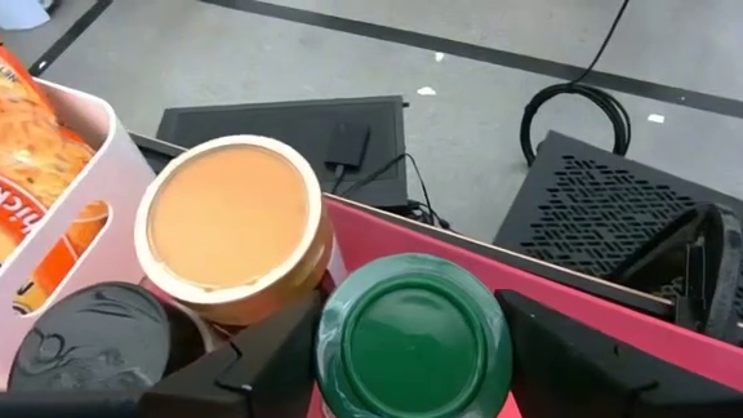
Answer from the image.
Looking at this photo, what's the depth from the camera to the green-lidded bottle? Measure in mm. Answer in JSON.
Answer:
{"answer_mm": 89}
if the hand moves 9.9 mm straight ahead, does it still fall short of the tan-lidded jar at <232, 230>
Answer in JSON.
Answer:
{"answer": true}
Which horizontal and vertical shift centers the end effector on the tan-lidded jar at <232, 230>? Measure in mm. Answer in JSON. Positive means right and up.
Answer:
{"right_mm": -51, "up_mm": 13}
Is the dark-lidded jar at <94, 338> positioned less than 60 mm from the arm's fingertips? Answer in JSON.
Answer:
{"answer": false}
